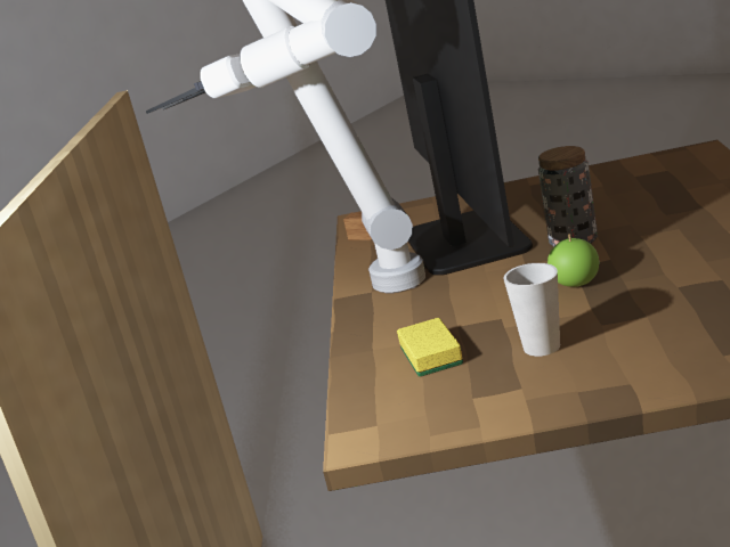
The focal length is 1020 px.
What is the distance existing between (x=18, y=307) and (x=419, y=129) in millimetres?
841

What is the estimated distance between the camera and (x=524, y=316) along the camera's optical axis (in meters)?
1.258

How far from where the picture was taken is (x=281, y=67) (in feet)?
4.250

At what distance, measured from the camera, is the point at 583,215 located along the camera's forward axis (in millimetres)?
1535

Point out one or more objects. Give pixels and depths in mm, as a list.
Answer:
- monitor (453, 135): 1538 mm
- sponge (430, 347): 1302 mm
- cup (535, 307): 1246 mm
- jar (567, 195): 1519 mm

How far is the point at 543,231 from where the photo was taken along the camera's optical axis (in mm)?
1648

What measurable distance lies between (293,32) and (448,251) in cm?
49.3

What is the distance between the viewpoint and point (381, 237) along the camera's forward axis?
151.4 cm

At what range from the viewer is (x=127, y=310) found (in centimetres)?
159.8

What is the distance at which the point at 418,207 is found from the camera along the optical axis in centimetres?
187.8

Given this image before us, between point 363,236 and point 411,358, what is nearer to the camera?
point 411,358

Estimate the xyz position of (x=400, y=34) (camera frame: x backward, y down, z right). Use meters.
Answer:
(-1.740, -0.406, 0.061)

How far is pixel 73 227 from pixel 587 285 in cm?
72.6

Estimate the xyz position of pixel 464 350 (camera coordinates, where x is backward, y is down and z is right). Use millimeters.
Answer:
(-1335, 101, 130)

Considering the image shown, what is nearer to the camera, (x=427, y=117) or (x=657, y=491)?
(x=427, y=117)

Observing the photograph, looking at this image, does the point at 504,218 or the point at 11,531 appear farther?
the point at 11,531

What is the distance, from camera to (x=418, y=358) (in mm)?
1285

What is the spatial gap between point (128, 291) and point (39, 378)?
41.9cm
